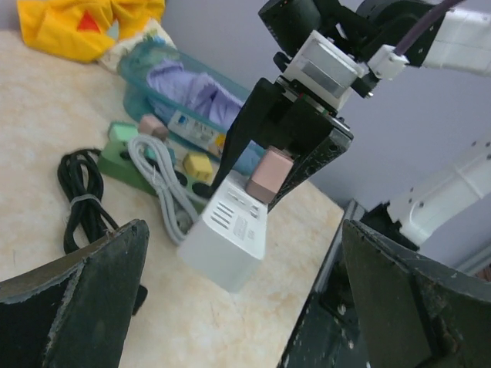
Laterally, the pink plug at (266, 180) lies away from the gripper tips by 21 mm to the right.
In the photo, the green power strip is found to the left of the gripper.
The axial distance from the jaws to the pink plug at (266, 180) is 119 mm.
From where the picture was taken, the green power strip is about 463 mm away.
